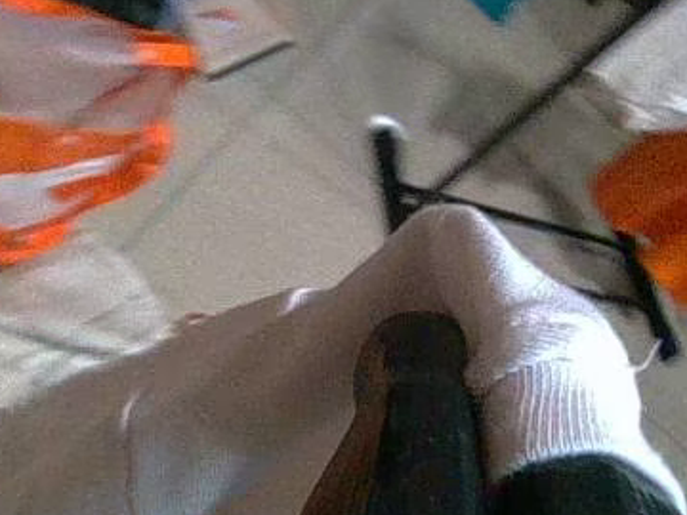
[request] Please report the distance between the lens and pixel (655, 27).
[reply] 109 centimeters
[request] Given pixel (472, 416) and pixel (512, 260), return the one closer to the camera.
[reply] Pixel (472, 416)
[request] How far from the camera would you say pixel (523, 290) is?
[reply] 9 centimeters
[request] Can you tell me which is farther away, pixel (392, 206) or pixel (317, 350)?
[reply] Pixel (392, 206)
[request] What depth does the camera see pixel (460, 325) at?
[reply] 9 centimeters
